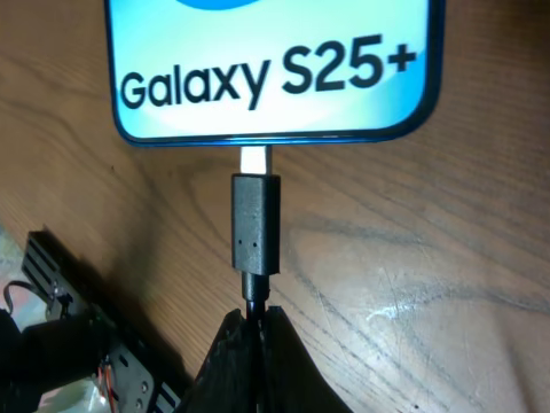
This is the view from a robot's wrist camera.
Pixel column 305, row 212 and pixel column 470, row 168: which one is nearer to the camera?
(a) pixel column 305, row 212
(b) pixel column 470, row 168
b
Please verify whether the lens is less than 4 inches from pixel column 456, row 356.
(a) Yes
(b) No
b
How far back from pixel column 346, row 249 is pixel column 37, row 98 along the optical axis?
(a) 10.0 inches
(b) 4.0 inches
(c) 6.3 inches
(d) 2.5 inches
a
